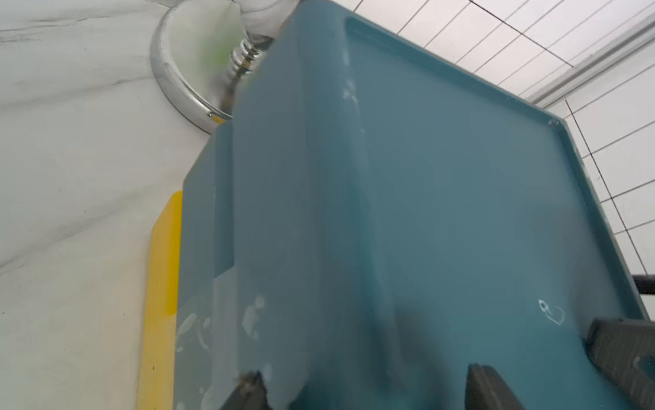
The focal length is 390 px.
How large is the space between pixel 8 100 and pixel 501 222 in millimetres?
318

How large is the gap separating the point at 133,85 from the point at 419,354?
0.322 meters

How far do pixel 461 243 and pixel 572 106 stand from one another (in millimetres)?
752

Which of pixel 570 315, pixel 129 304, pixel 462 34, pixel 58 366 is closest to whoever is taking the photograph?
pixel 570 315

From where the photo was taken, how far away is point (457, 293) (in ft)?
0.376

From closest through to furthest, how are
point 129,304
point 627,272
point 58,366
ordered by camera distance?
1. point 627,272
2. point 58,366
3. point 129,304

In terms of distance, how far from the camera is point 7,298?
24.1cm

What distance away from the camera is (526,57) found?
624 millimetres

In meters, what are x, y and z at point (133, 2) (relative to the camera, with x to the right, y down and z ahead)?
(-0.179, -0.177, 0.357)

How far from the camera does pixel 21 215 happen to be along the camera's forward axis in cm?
25.6

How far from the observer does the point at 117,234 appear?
0.282 meters

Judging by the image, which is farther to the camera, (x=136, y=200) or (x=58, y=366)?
(x=136, y=200)

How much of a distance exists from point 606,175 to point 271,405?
76.9cm

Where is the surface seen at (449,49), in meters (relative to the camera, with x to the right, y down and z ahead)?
(0.193, -0.229, 0.574)

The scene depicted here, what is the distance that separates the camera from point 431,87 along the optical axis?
15.6cm

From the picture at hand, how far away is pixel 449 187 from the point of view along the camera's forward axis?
13.5 cm

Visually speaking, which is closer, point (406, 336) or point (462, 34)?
point (406, 336)

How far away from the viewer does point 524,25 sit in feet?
1.800

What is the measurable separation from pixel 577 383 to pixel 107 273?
268 millimetres

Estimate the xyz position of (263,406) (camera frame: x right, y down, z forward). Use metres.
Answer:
(-0.013, 0.040, 0.090)

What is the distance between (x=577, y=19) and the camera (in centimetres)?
55.3

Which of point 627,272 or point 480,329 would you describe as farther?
point 627,272

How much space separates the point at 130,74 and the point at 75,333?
0.625 feet
